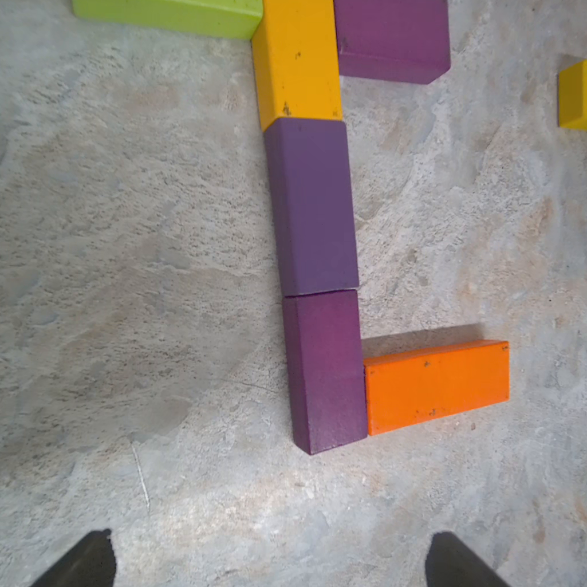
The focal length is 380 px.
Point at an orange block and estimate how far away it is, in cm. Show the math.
Location: (424, 385)
Opposite edges: (431, 348), (443, 416)
Span in the image = sqrt((443 - 431)**2 + (416 - 348)**2) = 69 px
Physical span ~ 3.0 cm
Depth = focal length * physical span / span in the image = 380 * 3.0 / 69 = 16.5 cm
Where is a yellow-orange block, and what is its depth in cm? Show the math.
Location: (294, 44)
Opposite edges: (253, 49), (335, 42)
Span in the image = sqrt((335 - 253)**2 + (49 - 42)**2) = 82 px
Physical span ~ 3.0 cm
Depth = focal length * physical span / span in the image = 380 * 3.0 / 82 = 13.9 cm
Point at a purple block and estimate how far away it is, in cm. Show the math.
Location: (324, 359)
Opposite edges: (319, 294), (332, 447)
Span in the image = sqrt((332 - 319)**2 + (447 - 294)**2) = 154 px
Physical span ~ 5.6 cm
Depth = focal length * physical span / span in the image = 380 * 5.6 / 154 = 13.8 cm
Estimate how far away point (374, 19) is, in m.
0.148
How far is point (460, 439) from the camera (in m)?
0.199
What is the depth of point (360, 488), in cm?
17.4
